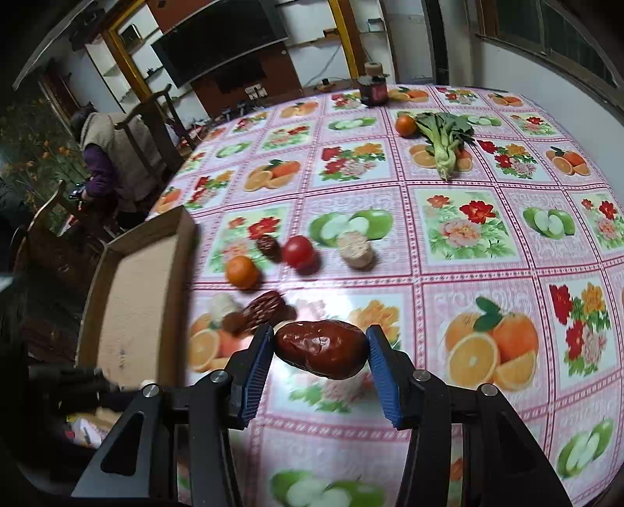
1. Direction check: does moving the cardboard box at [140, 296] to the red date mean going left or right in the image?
Right
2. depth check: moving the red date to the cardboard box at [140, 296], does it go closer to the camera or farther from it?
Farther
